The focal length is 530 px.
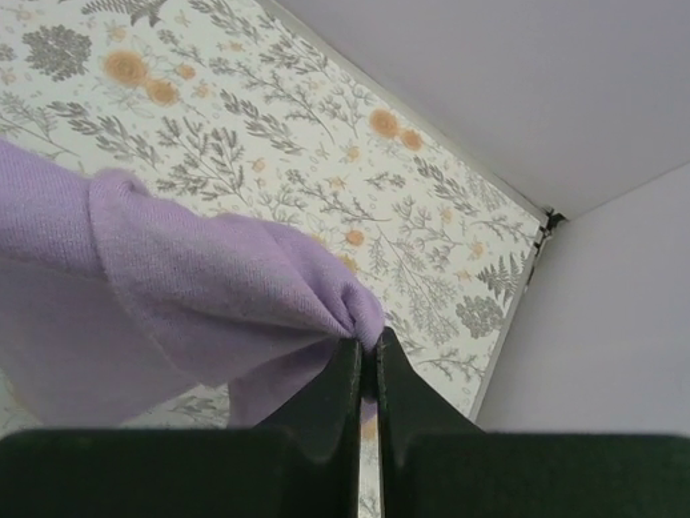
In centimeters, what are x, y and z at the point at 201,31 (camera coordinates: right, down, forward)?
(-15.8, -25.1, 59.1)

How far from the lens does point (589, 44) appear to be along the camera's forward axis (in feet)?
1.710

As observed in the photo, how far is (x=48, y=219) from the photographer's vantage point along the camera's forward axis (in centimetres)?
11.4

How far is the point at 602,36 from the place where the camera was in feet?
1.670

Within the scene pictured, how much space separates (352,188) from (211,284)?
48.7cm

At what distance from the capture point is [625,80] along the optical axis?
0.532 meters

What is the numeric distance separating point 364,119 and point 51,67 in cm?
32.9

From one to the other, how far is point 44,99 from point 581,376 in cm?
58.3

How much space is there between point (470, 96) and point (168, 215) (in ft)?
1.910

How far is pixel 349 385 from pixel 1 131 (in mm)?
508

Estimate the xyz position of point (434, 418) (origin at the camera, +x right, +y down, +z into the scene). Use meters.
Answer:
(0.014, 0.025, 0.082)

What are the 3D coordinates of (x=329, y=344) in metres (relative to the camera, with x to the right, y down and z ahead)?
(-0.004, 0.022, 0.134)

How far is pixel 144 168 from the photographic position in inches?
20.42

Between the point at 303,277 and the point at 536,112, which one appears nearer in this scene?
the point at 303,277

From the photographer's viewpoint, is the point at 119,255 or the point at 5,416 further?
the point at 5,416

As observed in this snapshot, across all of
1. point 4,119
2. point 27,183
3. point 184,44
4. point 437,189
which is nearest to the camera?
point 27,183

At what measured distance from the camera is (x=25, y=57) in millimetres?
509

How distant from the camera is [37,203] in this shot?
113 millimetres

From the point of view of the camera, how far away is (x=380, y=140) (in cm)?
64.0

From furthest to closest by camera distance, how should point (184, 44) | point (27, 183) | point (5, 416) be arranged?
point (184, 44)
point (5, 416)
point (27, 183)

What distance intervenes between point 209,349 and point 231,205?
0.417 metres

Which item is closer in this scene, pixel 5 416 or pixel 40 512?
pixel 40 512

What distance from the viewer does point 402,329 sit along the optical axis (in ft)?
1.875
